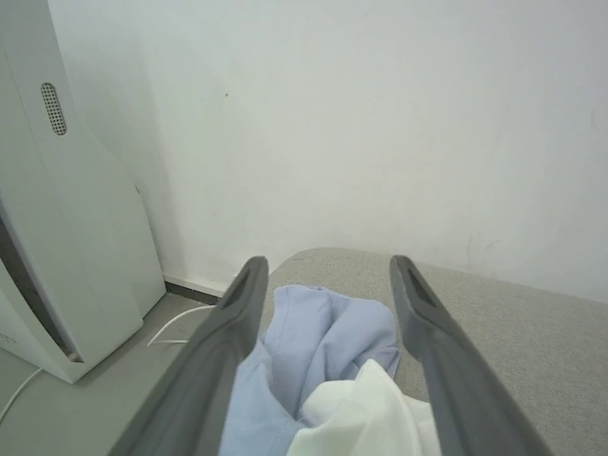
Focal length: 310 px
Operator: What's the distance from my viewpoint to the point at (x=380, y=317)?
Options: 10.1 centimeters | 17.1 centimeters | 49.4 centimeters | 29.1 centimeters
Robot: 29.1 centimeters
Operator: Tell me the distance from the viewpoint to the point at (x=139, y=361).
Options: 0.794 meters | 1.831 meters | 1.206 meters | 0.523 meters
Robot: 0.794 meters
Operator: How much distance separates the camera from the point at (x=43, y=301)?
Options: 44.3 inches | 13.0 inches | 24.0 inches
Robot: 24.0 inches
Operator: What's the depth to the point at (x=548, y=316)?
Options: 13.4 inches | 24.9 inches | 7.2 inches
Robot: 13.4 inches
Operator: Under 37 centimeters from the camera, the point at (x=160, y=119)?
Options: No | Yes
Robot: No
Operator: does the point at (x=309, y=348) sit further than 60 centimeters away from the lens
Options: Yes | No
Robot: No
